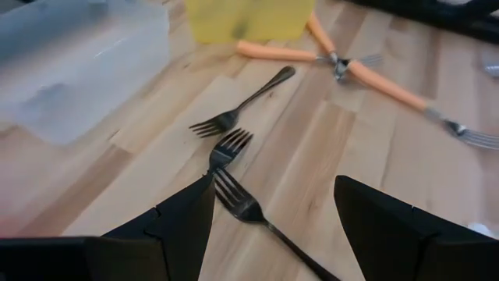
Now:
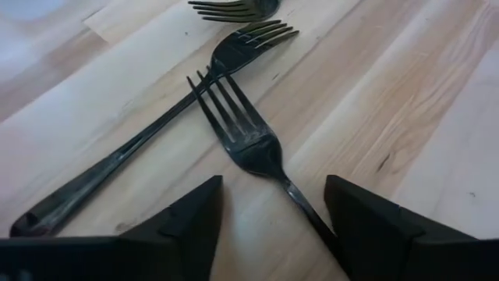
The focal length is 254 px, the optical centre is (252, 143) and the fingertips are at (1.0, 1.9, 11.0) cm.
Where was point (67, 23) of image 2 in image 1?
[97, 142]
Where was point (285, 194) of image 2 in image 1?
[266, 230]
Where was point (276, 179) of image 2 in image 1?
[260, 222]
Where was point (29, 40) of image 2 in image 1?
[71, 158]
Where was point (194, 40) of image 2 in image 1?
[190, 146]
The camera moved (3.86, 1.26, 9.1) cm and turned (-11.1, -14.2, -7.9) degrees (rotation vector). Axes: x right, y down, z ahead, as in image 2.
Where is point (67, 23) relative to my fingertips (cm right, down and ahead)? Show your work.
Same point in image 1: (97, 142)
Lens distortion: small
With the camera's turn undone = (97, 142) rotated by (11.1, 14.2, 7.9) degrees = (175, 79)
Disparity in x = 175 - 67 = 108 px
Pixels from centre = 175 - 252 = -77 px
Depth = (focal length * move right - pixels from centre * move ahead) / disparity = (254 * 3.86 - (-77) * 9.1) / 108 = (980.44 - (-700.7)) / 108 = 1681.14 / 108 = 15.6 cm
Right of the camera ~ -11.5 cm
Down from the camera ~ -7.5 cm
Offset = (right, down, depth) - fingertips = (-11.5, -7.5, 15.6) - (1.0, 1.9, 11.0) = (-12.5, -9.4, 4.6) cm
Would the fingertips close on that exact spot? no
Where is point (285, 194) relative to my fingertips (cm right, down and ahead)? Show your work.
Same point in image 1: (266, 230)
Lens distortion: small
With the camera's turn undone = (266, 230) rotated by (11.1, 14.2, 7.9) degrees = (320, 185)
Disparity in x = 320 - 285 = 35 px
Pixels from centre = 320 - 252 = 68 px
Depth = (focal length * move right - pixels from centre * move ahead) / disparity = (254 * 3.86 - 68 * 9.1) / 35 = (980.44 - 618.8) / 35 = 361.64 / 35 = 10.3 cm
Right of the camera = (x - centre x) * depth / focal length = (285 - 252) * 10.3 / 254 = 1.3 cm
Down from the camera = (y - centre y) * depth / focal length = (194 - 143) * 10.3 / 254 = 2.1 cm
Offset = (right, down, depth) - fingertips = (1.3, 2.1, 10.3) - (1.0, 1.9, 11.0) = (0.3, 0.2, -0.7) cm
Would the fingertips close on that exact spot? yes
